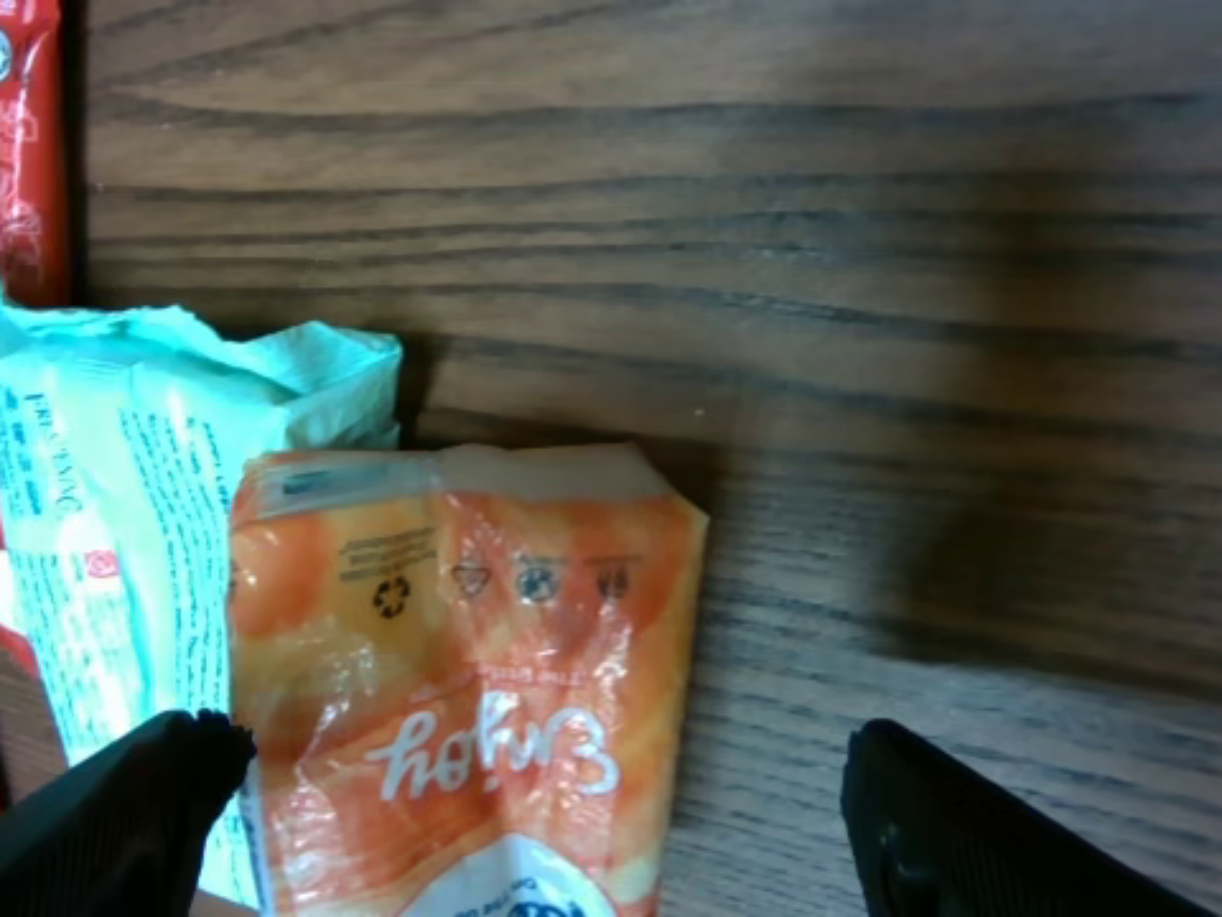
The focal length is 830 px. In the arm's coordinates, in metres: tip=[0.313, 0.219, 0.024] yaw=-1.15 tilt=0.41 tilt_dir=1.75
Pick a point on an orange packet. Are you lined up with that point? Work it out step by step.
Orange packet: pixel (469, 689)
Going straight down, the gripper lands at: (541, 746)
Offset right in the picture ≈ -0.008 m
Offset up in the picture ≈ 0.006 m
Picture right, in the arm's axes = (cos(yaw), sin(yaw)) = (cos(-1.15), sin(-1.15)) = (0.408, -0.913)
Picture up, in the arm's axes = (-sin(yaw), cos(yaw)) = (0.913, 0.408)
Move = offset right * picture right + offset up * picture up = -0.008 * (0.408, -0.913) + 0.006 * (0.913, 0.408) = (0.002, 0.010) m
Target = tip + move = (0.313, 0.219) + (0.002, 0.010) = (0.315, 0.229) m
Distance to move = sqrt(0.002^2 + 0.010^2) = 0.010 m
Lined up (within 0.02 m)? 0.010 < 0.02, so yes
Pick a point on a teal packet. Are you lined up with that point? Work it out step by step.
Teal packet: pixel (108, 485)
Going straight down, the gripper lands at: (541, 746)
Offset right in the picture ≈ -0.072 m
Offset up in the picture ≈ 0.019 m
Picture right, in the arm's axes = (cos(yaw), sin(yaw)) = (cos(-1.15), sin(-1.15)) = (0.408, -0.913)
Picture up, in the arm's axes = (-sin(yaw), cos(yaw)) = (0.913, 0.408)
Move = offset right * picture right + offset up * picture up = -0.072 * (0.408, -0.913) + 0.019 * (0.913, 0.408) = (-0.012, 0.073) m
Target = tip + move = (0.313, 0.219) + (-0.012, 0.073) = (0.301, 0.292) m
Distance to move = sqrt((-0.012)^2 + 0.073^2) = 0.074 m
Lined up (within 0.02 m)? 0.074 >= 0.02, so no
